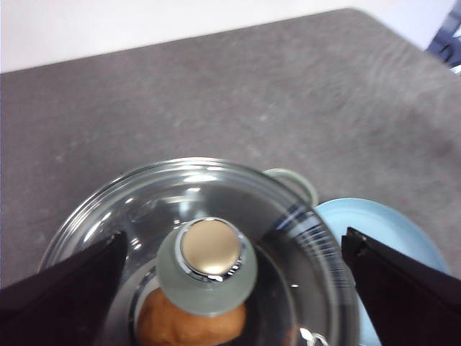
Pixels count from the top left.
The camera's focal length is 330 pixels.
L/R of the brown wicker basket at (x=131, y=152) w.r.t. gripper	not in view
